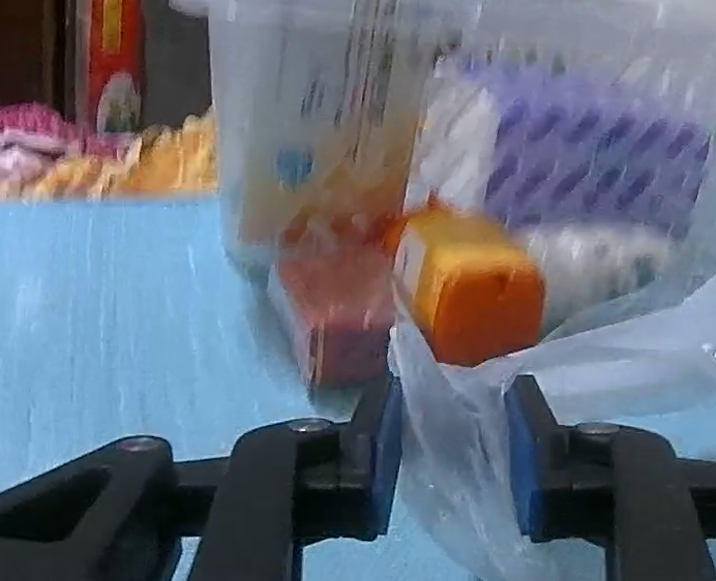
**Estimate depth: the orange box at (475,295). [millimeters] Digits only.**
260

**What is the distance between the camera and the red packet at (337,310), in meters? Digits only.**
0.265

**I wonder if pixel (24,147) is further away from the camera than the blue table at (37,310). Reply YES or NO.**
YES

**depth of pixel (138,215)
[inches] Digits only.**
14.9

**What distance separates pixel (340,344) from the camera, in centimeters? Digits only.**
26.1

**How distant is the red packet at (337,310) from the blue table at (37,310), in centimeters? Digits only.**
12.4

